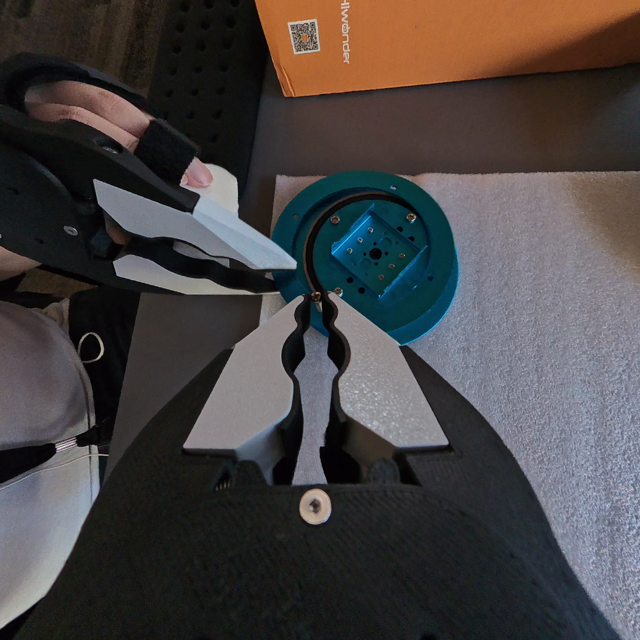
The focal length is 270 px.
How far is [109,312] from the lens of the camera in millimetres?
351

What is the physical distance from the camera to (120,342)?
1.089ft

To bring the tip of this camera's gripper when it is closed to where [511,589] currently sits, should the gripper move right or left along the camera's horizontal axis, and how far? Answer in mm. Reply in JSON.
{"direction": "right", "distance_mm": 31}

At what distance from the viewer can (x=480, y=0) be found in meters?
0.161

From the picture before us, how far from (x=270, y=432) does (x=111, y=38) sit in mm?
2096

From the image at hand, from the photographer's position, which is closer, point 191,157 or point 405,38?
point 191,157

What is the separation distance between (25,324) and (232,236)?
0.311 meters

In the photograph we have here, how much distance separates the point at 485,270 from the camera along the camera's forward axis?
0.184 metres

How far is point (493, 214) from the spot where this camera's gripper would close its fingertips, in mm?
143

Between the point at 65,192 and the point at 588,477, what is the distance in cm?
31.0

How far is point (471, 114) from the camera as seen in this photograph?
8.12 inches

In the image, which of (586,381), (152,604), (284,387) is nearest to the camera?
(152,604)

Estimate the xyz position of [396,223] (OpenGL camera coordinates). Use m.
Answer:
(0.051, 0.064, -0.179)

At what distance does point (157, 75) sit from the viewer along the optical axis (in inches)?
9.05

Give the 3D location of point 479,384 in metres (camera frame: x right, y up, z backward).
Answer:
(0.103, -0.042, -0.173)

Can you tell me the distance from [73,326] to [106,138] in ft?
1.122

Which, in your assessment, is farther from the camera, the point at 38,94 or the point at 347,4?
the point at 347,4

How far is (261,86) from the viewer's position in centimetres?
23.4

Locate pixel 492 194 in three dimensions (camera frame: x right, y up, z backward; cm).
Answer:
(12.3, 8.9, -19.2)

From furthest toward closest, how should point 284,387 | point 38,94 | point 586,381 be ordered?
point 586,381, point 38,94, point 284,387

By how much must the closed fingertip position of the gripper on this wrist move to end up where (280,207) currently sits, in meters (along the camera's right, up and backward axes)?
(-0.029, 0.076, -0.059)

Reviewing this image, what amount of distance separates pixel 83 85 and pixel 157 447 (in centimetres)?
17.6

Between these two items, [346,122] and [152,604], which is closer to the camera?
[152,604]

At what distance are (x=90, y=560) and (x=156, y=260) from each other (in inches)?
5.63

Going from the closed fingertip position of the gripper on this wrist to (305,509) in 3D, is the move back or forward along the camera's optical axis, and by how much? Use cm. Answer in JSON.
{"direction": "back", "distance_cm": 10.2}

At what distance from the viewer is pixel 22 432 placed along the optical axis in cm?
23.5

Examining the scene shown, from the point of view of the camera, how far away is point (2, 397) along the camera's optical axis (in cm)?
23.7
